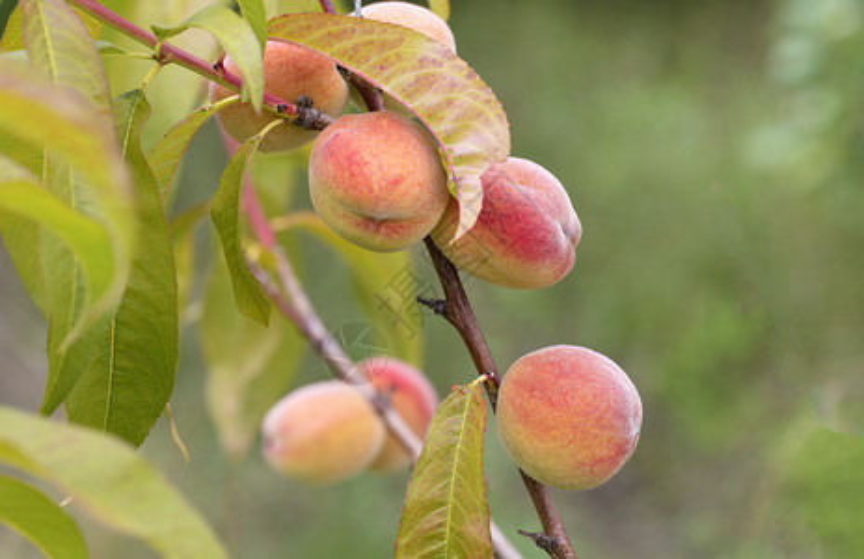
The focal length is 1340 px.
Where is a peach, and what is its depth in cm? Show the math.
Position in the image: (514, 228)
Endpoints: (445, 254), (572, 205)
Size in pixels = √((572 − 445)² + (254 − 205)²) = 136 px
True size ≈ 5.4 cm
Depth = focal length × true size ÷ size in pixels = 1340 × 5.4 ÷ 136 = 53.2 cm
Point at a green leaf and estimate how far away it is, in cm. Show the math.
Position in the image: (138, 317)
Endpoints: (123, 436), (142, 94)
Size in pixels = √((142 − 123)² + (436 − 94)²) = 343 px
True size ≈ 12.7 cm
Depth = focal length × true size ÷ size in pixels = 1340 × 12.7 ÷ 343 = 49.6 cm
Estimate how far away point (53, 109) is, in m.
0.342
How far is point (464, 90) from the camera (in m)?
0.490
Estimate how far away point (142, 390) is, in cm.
49.7
